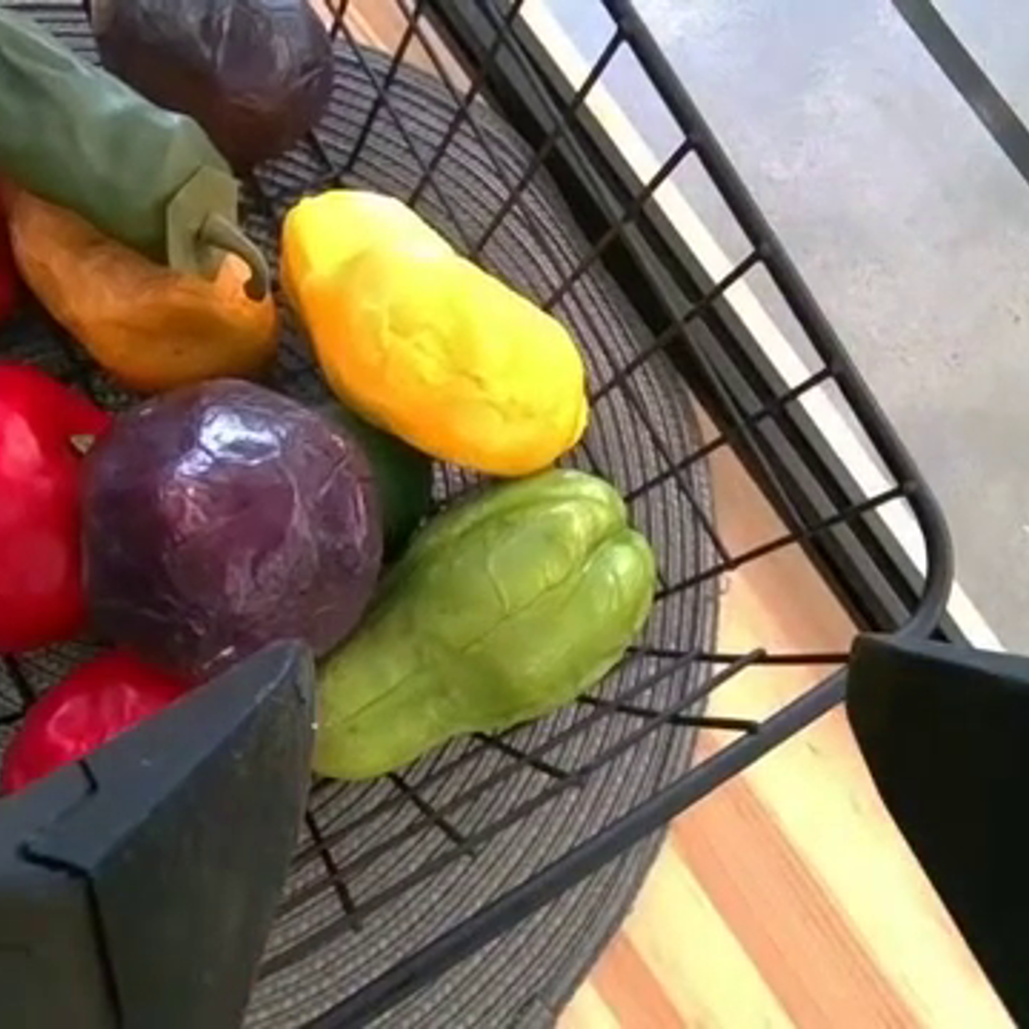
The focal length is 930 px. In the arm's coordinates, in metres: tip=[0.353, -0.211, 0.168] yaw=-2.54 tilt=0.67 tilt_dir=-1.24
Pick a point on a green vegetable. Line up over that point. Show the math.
Green vegetable: at (504, 618)
Spot straight below the gripper: (440, 733)
Gap right in the image ≈ 0.013 m
Gap up in the image ≈ 0.025 m
Image right, in the arm's axes = (cos(yaw), sin(yaw)) = (cos(-2.54), sin(-2.54)) = (-0.824, -0.566)
Image up, in the arm's axes = (-sin(yaw), cos(yaw)) = (0.566, -0.824)
Move = gap right × image right + gap up × image up = 0.013 × (-0.824, -0.566) + 0.025 × (0.566, -0.824) = (0.003, -0.028) m
New position = tip + move = (0.353, -0.211) + (0.003, -0.028) = (0.356, -0.239) m
Distance to move = √(0.003² + (-0.028)²) = 0.028 m
Lined up before the move (within 0.02 m)? 0.028 ≥ 0.02, so no
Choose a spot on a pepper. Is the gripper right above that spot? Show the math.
Pepper: at (118, 158)
Spot straight below the gripper: (440, 733)
Gap right in the image ≈ -0.081 m
Gap up in the image ≈ 0.122 m
Image right, in the arm's axes = (cos(yaw), sin(yaw)) = (cos(-2.54), sin(-2.54)) = (-0.824, -0.566)
Image up, in the arm's axes = (-sin(yaw), cos(yaw)) = (0.566, -0.824)
Move = gap right × image right + gap up × image up = -0.081 × (-0.824, -0.566) + 0.122 × (0.566, -0.824) = (0.136, -0.055) m
New position = tip + move = (0.353, -0.211) + (0.136, -0.055) = (0.489, -0.266) m
Distance to move = √(0.136² + (-0.055)²) = 0.147 m
Lined up (within 0.02 m)? 0.147 ≥ 0.02, so no
